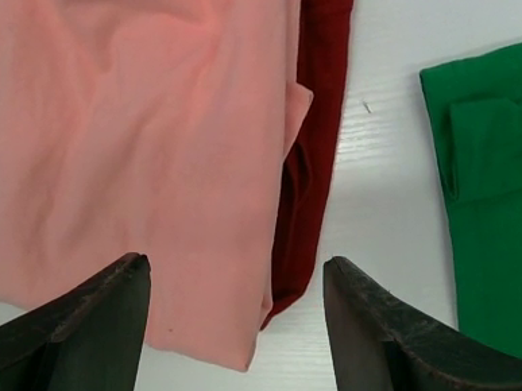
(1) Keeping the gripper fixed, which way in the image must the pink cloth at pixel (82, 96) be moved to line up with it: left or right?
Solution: Right.
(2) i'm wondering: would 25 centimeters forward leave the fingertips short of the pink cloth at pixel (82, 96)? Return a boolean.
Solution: False
